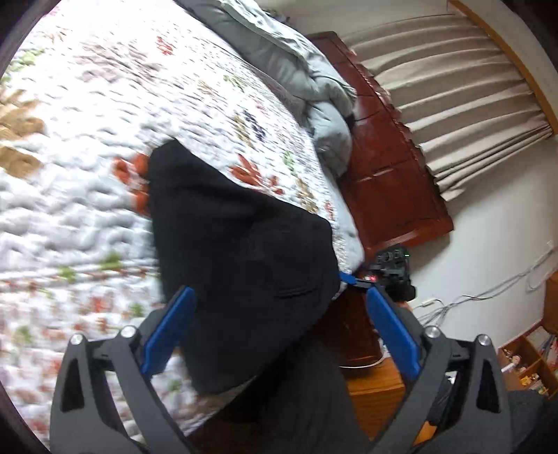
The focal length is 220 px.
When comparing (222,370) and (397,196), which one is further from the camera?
(397,196)

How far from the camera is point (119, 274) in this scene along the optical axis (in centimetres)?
12.8

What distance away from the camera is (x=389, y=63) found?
112.4 cm

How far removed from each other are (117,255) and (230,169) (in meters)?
0.22

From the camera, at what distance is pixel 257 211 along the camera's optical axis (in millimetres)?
251

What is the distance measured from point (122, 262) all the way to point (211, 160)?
0.637 feet

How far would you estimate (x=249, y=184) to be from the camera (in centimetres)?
34.4

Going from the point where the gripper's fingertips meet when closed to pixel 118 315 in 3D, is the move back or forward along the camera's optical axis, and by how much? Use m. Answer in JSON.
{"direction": "back", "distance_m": 0.024}

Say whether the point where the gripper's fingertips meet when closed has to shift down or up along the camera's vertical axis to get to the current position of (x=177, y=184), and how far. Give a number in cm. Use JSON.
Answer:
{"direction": "up", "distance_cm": 7.5}

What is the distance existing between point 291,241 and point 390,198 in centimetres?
112.7

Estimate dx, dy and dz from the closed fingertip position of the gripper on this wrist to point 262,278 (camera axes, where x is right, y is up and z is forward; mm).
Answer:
(-19, -17, 94)

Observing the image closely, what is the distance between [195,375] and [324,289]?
0.713 ft

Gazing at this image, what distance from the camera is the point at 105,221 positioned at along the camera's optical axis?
0.426ft

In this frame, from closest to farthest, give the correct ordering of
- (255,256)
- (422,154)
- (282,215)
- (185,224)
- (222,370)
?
(222,370), (185,224), (255,256), (282,215), (422,154)

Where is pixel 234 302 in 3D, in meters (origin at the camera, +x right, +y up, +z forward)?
(-0.042, -0.068, 0.186)

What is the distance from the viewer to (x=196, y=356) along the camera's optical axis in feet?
0.45

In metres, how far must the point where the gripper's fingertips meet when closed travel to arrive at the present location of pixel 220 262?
0.08

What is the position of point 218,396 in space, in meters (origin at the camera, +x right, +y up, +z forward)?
(-0.056, -0.153, 0.144)

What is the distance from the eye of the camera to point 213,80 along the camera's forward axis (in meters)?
0.37

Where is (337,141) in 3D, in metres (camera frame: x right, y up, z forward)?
(0.275, 0.417, 0.933)

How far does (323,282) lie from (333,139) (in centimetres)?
80.6

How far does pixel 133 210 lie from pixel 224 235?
0.303ft

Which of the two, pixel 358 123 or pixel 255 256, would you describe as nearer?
pixel 255 256

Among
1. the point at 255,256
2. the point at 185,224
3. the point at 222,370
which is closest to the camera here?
the point at 222,370

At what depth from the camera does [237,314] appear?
0.598ft

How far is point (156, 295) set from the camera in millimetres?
149

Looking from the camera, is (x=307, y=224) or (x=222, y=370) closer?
(x=222, y=370)
